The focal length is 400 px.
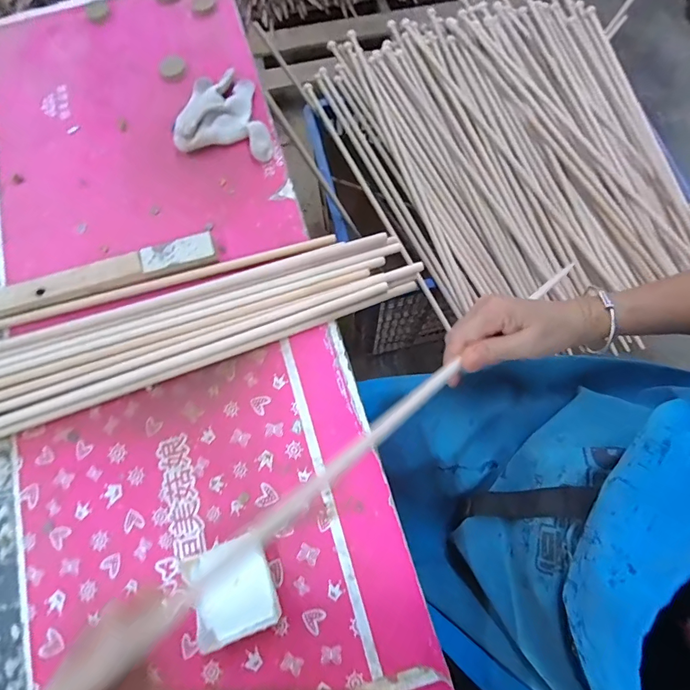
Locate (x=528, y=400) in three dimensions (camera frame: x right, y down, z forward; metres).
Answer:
(0.212, 0.064, 0.465)

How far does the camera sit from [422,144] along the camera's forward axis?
764 millimetres

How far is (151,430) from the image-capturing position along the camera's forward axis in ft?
1.338

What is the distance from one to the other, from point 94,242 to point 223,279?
0.171 metres

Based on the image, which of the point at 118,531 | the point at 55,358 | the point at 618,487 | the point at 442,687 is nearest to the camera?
the point at 618,487

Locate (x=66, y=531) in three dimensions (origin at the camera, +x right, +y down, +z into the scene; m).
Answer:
(-0.268, 0.179, 0.386)

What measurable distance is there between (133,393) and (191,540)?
0.158m

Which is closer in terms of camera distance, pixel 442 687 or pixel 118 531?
pixel 442 687

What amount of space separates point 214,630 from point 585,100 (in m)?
0.991

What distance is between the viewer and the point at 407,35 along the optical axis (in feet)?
2.704

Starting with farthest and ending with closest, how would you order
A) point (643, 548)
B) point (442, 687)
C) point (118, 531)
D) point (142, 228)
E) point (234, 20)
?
point (234, 20)
point (142, 228)
point (118, 531)
point (442, 687)
point (643, 548)

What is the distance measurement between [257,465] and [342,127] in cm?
68.6

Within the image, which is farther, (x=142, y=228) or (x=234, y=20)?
(x=234, y=20)

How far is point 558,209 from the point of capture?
0.697 meters

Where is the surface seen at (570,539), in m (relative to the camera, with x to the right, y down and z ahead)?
(0.189, 0.164, 0.337)

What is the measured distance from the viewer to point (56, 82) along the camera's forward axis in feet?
1.748

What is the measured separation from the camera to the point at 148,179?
19.27 inches

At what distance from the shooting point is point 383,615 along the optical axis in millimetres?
358

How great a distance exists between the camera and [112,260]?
0.444 m

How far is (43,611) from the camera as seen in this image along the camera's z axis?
0.364 meters

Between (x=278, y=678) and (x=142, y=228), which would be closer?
(x=278, y=678)

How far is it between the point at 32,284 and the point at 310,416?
0.337 metres

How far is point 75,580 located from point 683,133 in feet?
5.968
